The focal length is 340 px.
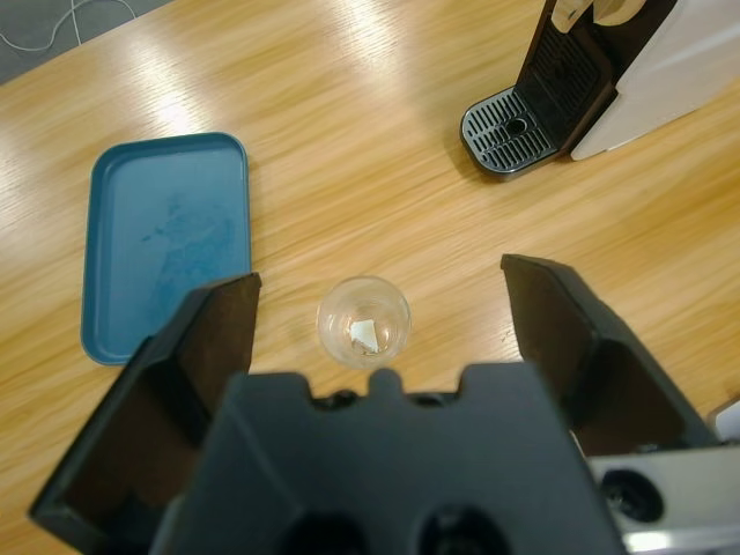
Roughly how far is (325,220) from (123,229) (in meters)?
0.22

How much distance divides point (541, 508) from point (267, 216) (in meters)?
0.37

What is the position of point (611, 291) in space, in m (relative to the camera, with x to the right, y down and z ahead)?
(0.227, -0.008, 0.334)

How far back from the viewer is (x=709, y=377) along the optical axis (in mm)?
314

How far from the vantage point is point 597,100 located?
0.881ft

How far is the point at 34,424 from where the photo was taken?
0.34 metres

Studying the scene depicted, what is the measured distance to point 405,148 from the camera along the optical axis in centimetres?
37.1

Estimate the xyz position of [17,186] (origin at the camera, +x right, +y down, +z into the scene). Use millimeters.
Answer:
(-418, -131, 385)

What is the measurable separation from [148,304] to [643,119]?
51.9 centimetres

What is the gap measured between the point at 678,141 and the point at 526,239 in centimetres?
20.1

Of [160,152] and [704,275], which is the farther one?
[160,152]

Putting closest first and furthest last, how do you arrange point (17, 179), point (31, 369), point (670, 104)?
point (670, 104) < point (31, 369) < point (17, 179)

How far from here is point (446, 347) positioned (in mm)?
332

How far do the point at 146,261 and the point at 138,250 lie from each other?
1.7 cm

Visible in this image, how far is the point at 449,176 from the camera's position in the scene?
0.36 metres

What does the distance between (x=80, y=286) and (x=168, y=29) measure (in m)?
0.33

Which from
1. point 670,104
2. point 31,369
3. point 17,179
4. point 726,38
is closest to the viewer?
point 726,38

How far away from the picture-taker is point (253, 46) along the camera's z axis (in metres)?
0.40

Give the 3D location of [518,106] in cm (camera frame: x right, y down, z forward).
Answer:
(14.2, -19.5, 34.6)

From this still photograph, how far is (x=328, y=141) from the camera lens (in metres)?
0.38

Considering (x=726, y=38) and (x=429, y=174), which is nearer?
(x=726, y=38)

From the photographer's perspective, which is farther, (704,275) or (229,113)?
(229,113)

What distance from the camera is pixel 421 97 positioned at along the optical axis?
0.38 meters
